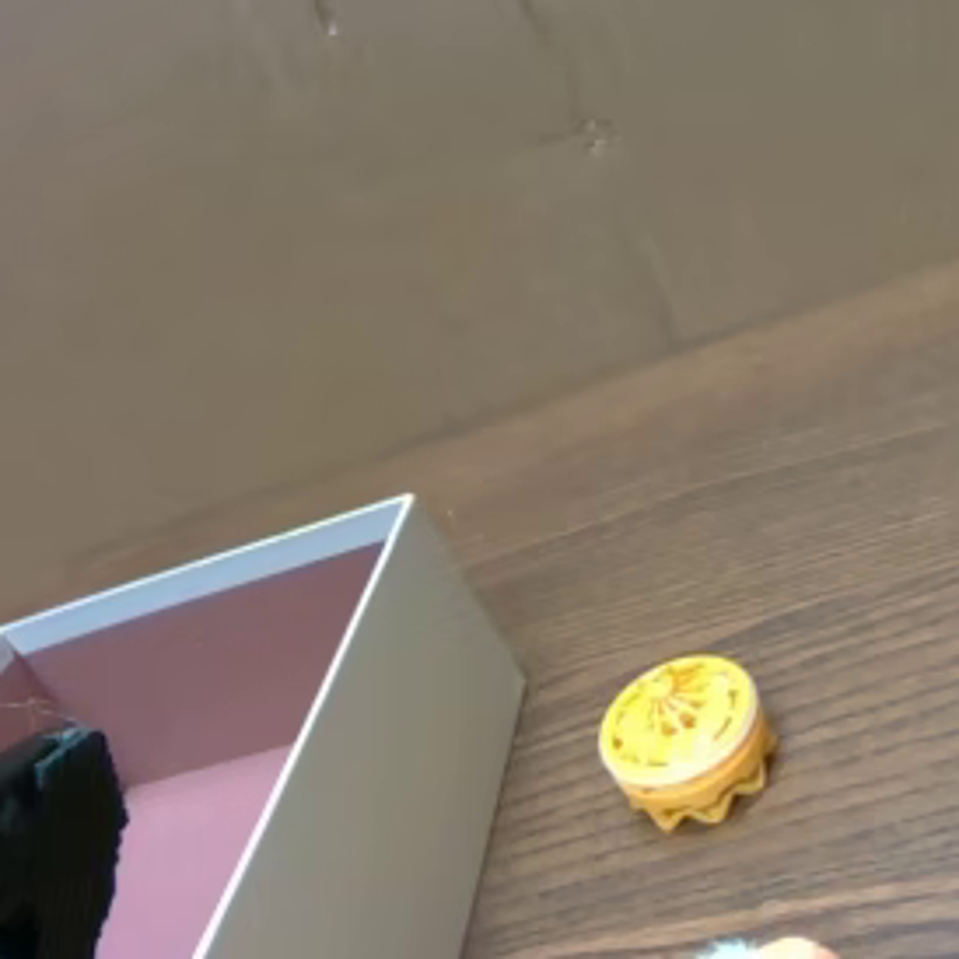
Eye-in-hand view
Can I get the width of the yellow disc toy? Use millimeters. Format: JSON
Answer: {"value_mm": 49}
